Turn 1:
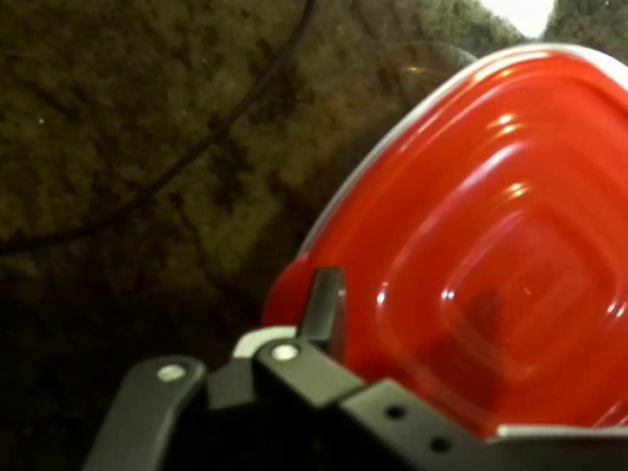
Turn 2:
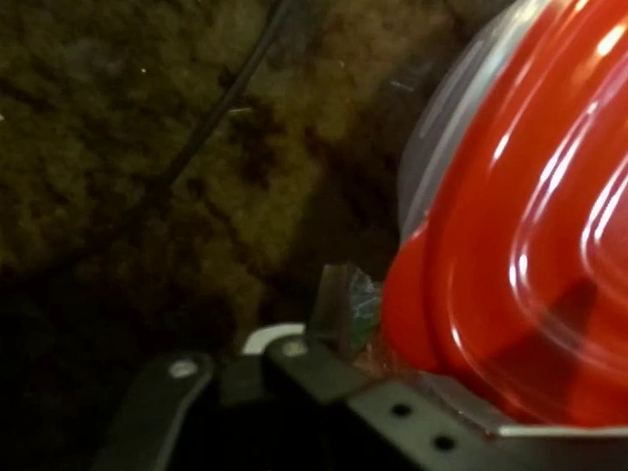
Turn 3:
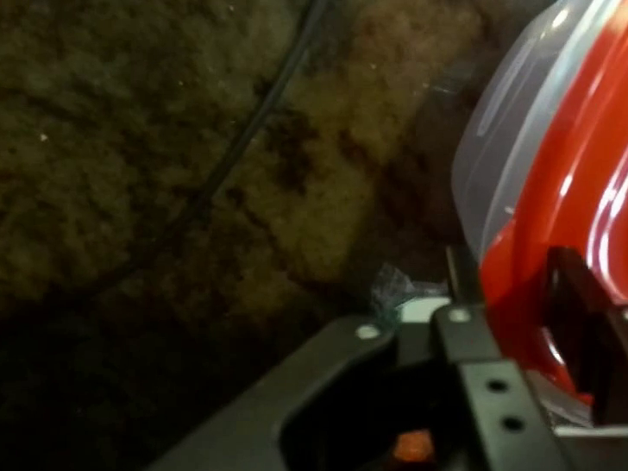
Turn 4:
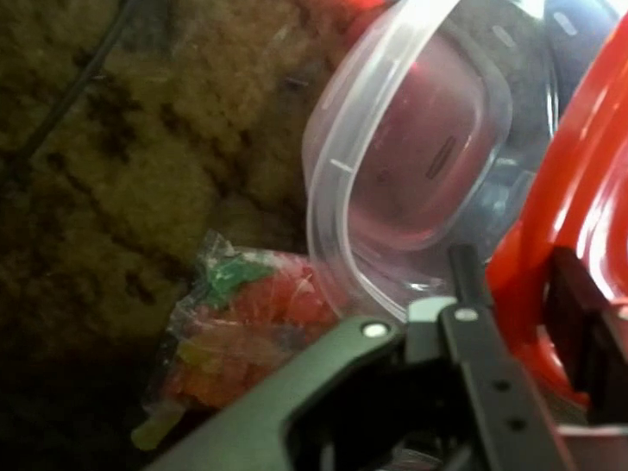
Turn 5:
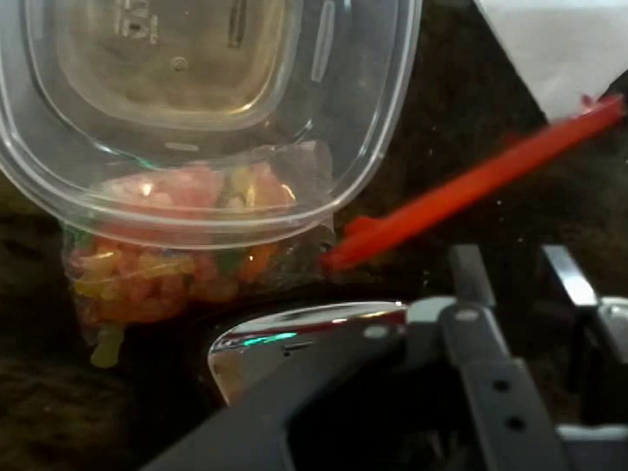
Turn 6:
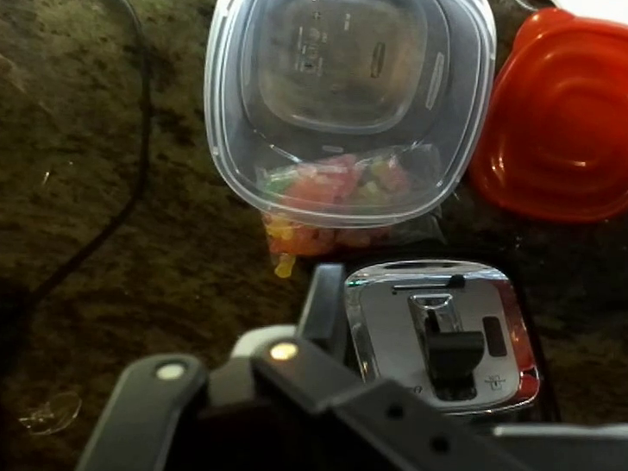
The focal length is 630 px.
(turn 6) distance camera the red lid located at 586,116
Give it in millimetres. The camera is 450mm from the red lid located at 586,116.
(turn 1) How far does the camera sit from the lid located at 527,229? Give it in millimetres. Close to 223mm.
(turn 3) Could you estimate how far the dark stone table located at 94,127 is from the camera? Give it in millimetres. The depth is 207mm.
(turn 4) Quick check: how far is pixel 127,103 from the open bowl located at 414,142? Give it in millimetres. The distance is about 130mm.
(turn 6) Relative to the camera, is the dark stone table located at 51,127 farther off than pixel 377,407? Yes
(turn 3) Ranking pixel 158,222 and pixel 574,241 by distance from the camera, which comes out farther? Pixel 158,222 is more distant.
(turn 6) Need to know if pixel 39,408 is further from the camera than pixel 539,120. Yes
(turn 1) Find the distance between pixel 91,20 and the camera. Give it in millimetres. Somewhere near 266mm.
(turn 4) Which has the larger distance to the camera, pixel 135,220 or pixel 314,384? I think pixel 135,220.
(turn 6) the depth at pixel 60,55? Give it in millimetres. It's about 421mm away.
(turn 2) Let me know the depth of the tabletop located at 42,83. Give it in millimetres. The depth is 204mm.
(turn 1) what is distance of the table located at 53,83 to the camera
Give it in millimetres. Depth: 271mm.
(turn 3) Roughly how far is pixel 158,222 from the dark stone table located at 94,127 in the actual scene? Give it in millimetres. Somewhere around 36mm.
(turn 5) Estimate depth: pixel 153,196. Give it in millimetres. It's 267mm away.
